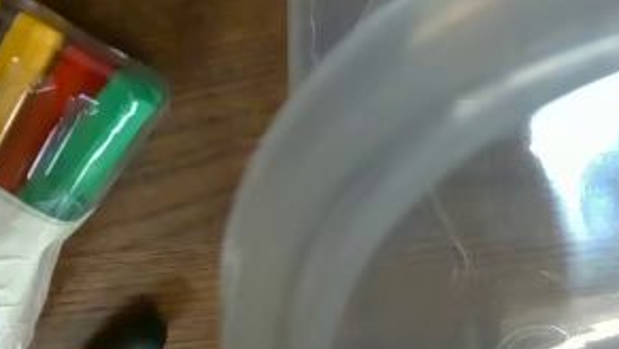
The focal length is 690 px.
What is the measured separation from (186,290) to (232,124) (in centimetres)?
4.6

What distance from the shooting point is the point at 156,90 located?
14.4 cm

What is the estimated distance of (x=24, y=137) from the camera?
13.9 cm

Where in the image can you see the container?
[275,250]

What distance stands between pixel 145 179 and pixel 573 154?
0.104 metres

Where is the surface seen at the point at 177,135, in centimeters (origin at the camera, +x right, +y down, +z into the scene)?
(-3.2, -1.0, 16.5)

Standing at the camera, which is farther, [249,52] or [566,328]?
[566,328]

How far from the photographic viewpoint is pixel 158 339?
17.9cm

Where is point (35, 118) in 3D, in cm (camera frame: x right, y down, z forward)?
(-5.7, -1.2, 14.0)

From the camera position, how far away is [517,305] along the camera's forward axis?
0.596ft

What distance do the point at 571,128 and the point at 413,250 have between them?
48 mm

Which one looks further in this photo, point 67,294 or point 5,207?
point 67,294

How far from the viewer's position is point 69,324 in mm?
180

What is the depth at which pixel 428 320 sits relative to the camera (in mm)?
183

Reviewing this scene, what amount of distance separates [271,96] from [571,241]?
0.272 feet

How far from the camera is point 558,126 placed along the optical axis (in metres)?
0.167

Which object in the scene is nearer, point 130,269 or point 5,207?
point 5,207

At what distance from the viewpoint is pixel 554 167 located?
170 millimetres
